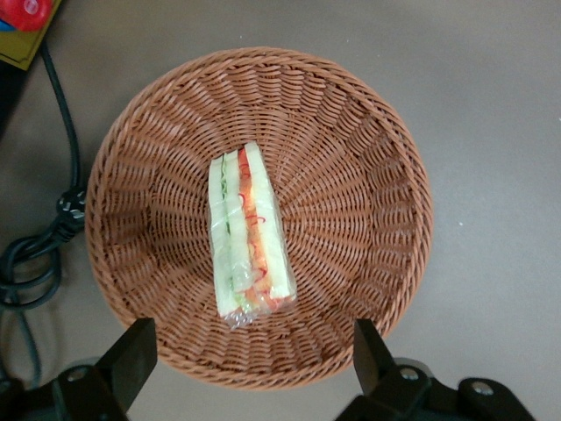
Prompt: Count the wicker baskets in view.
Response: There is one wicker basket.

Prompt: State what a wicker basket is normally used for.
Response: Holding or carrying items

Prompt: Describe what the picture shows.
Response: A wrapped sandwich lies in a round woven basket on a grey surface, with black gripper fingers at the bottom and a coiled dark cable on the left.

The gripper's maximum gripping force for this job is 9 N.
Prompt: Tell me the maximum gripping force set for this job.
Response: 9 N

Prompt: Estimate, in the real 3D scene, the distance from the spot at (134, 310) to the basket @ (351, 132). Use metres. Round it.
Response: 0.25 meters.

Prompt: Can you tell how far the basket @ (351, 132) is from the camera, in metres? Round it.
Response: 0.31 meters.

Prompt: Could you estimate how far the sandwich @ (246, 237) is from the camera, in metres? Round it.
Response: 0.24 meters.

